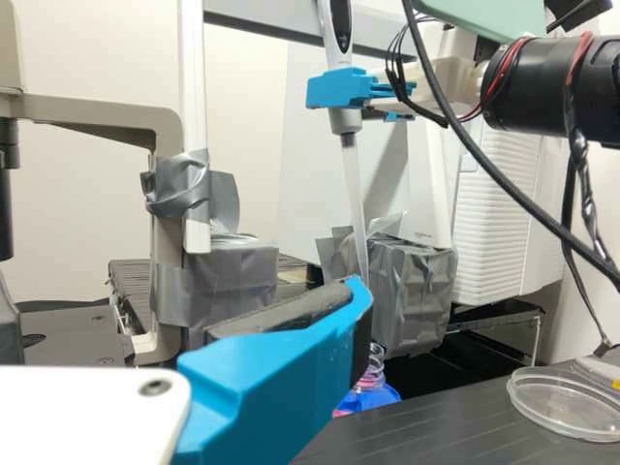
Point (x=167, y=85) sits 105 cm from the camera.
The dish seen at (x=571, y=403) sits 38 cm from the camera.
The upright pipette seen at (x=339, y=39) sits 43 cm from the camera.
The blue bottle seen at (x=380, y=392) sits 37 cm from the camera.
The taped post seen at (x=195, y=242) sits 36 cm from the camera.
